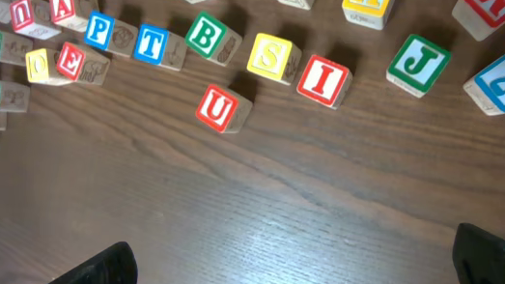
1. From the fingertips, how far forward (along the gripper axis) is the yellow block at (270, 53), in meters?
0.17 meters
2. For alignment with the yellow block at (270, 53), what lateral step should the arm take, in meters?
left by 0.01 meters
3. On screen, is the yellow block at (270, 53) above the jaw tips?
yes
